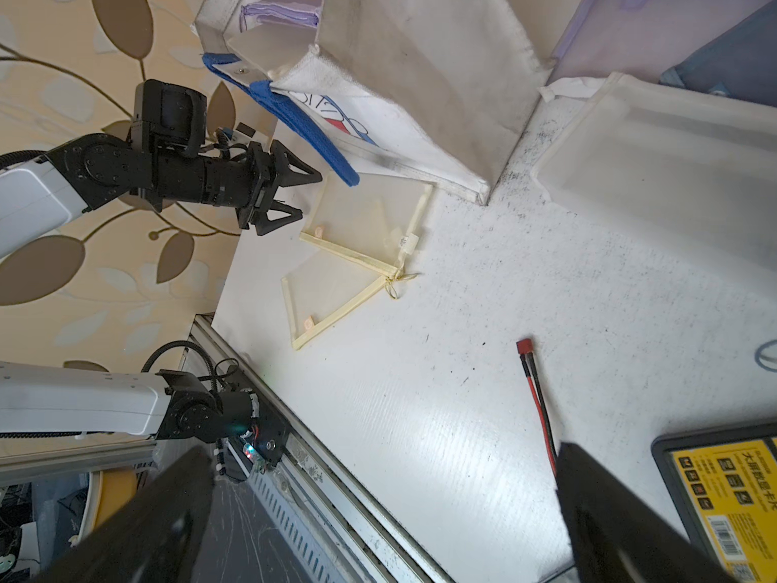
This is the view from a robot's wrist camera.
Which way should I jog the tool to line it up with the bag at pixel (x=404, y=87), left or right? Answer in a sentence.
With respect to the fingers, the bag at pixel (x=404, y=87) is located on the right.
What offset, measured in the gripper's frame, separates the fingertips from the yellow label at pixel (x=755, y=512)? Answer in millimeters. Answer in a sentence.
The hand-frame displacement from the fingertips to the yellow label at pixel (x=755, y=512) is 220 mm to the right, 118 mm down and 59 mm forward.
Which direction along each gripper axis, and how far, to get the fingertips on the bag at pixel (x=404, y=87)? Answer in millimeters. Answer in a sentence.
In the end effector's own frame, reaching the bag at pixel (x=404, y=87) takes a move of 19 mm to the right, 90 mm up and 231 mm forward.
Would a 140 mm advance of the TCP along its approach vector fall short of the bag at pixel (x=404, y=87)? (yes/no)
yes
